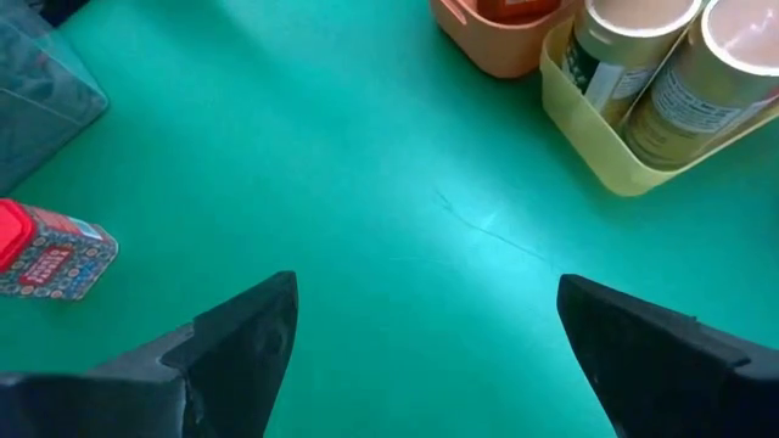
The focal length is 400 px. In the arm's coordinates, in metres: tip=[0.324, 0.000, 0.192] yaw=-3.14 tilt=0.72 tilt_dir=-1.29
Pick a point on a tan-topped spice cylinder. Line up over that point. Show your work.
Tan-topped spice cylinder: pixel (715, 86)
Spot straight below the gripper: (472, 328)
Gap right in the image ≈ 0.139 m
Gap up in the image ≈ 0.116 m
Image right, in the arm's axes = (cos(yaw), sin(yaw)) = (cos(-3.14), sin(-3.14)) = (-1.000, -0.002)
Image up, in the arm's axes = (-sin(yaw), cos(yaw)) = (0.002, -1.000)
Move = gap right × image right + gap up × image up = 0.139 × (-1.000, -0.002) + 0.116 × (0.002, -1.000) = (-0.139, -0.116) m
New position = tip + move = (0.324, 0.000) + (-0.139, -0.116) = (0.185, -0.116) m
Distance to move = √((-0.139)² + (-0.116)²) = 0.181 m
Lined up before the move (within 0.02 m)? 0.181 ≥ 0.02, so no
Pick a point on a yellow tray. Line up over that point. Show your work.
Yellow tray: pixel (628, 178)
Spot straight below the gripper: (472, 328)
Gap right in the image ≈ 0.110 m
Gap up in the image ≈ 0.092 m
Image right, in the arm's axes = (cos(yaw), sin(yaw)) = (cos(-3.14), sin(-3.14)) = (-1.000, -0.002)
Image up, in the arm's axes = (-sin(yaw), cos(yaw)) = (0.002, -1.000)
Move = gap right × image right + gap up × image up = 0.110 × (-1.000, -0.002) + 0.092 × (0.002, -1.000) = (-0.110, -0.092) m
New position = tip + move = (0.324, 0.000) + (-0.110, -0.092) = (0.214, -0.092) m
Distance to move = √((-0.110)² + (-0.092)²) = 0.143 m
Lined up before the move (within 0.02 m)? 0.143 ≥ 0.02, so no
